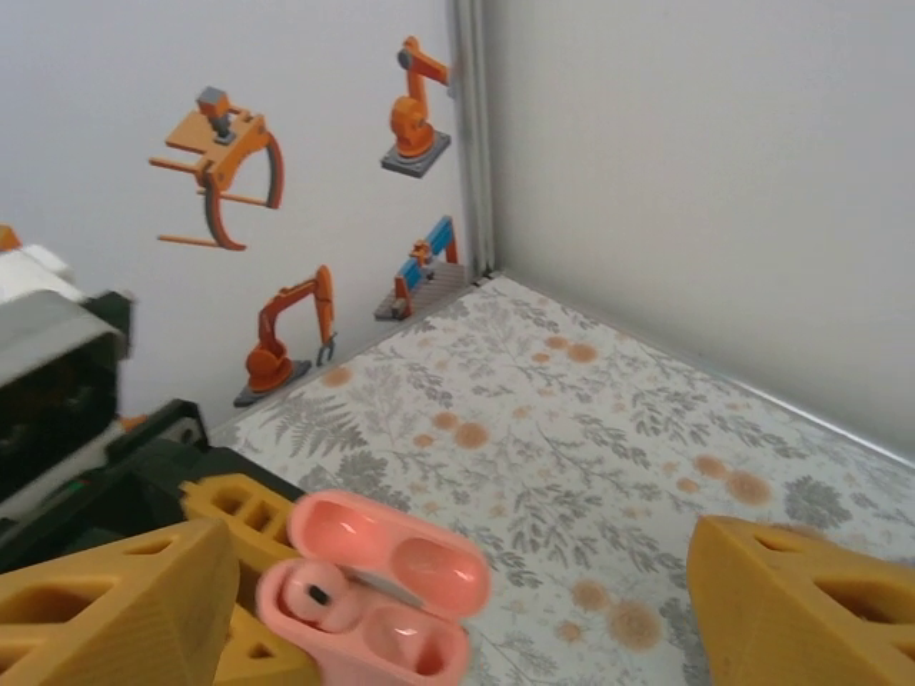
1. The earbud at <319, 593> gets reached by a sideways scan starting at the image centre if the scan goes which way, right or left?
left
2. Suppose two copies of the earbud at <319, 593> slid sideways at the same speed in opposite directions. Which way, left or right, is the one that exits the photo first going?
left
